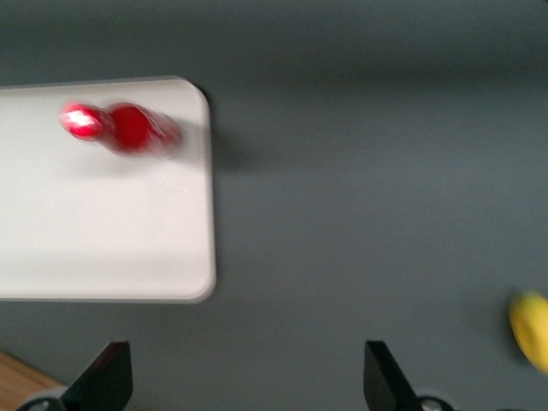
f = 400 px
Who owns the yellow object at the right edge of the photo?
Can't tell from the photo.
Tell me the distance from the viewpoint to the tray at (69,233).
49.8cm.
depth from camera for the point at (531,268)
46.9cm.
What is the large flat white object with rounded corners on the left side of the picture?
It is a white tray.
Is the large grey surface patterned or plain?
The grey surface looks plain, with no printed pattern.
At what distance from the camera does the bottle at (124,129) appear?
34.9cm.
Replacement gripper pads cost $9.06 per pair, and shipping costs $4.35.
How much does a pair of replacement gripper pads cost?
$9.06 per pair
